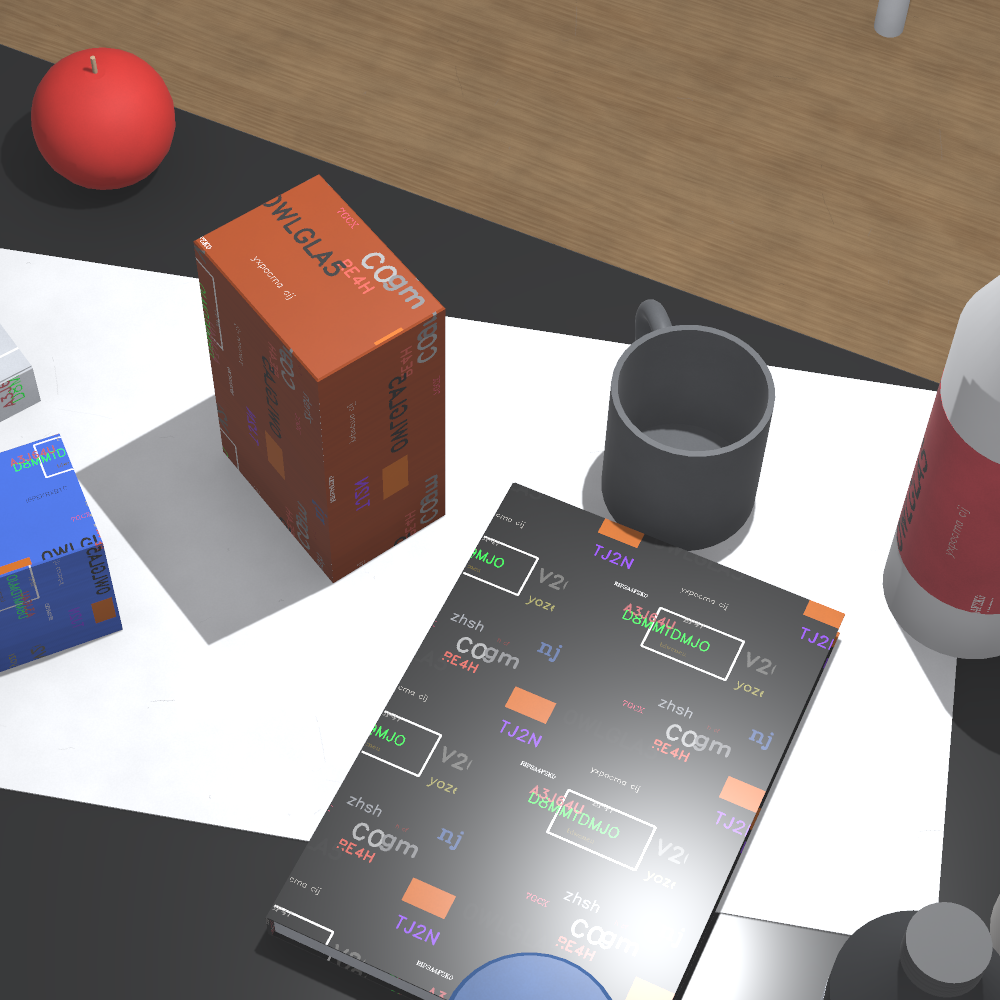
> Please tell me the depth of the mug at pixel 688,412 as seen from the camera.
1099 mm
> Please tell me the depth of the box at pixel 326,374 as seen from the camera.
928 mm
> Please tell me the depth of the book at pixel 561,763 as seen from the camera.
987 mm
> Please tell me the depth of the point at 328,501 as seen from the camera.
1000 mm
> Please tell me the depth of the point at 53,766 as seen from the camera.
1001 mm
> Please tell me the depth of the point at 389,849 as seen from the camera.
963 mm
